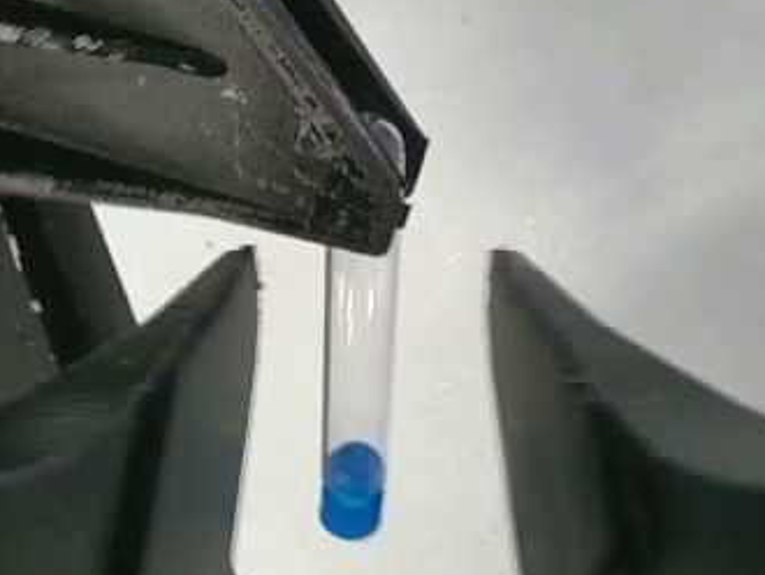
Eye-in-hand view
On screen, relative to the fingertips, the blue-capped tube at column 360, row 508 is lower.
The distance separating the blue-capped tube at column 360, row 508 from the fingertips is 5.2 centimeters.
